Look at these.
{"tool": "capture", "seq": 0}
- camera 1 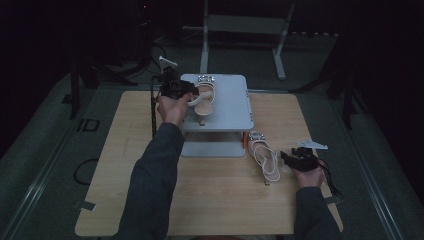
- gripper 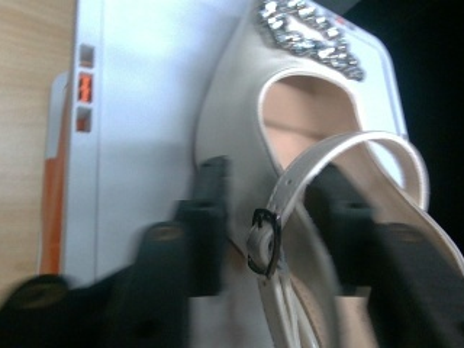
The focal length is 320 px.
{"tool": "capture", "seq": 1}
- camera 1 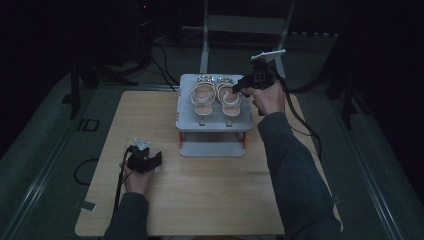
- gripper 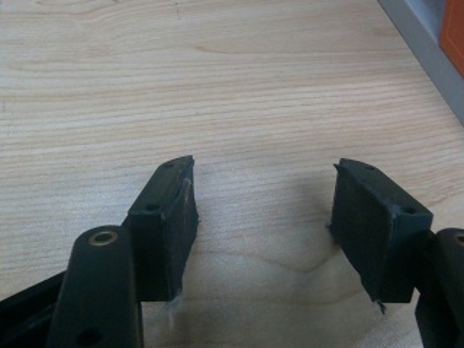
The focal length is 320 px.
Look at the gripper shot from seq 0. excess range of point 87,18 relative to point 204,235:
5 cm
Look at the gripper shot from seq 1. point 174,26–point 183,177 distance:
11 cm
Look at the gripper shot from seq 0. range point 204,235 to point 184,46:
11 cm
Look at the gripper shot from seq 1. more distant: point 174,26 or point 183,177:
Point 174,26
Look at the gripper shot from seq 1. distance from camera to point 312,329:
9 cm
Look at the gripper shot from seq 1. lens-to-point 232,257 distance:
10 cm
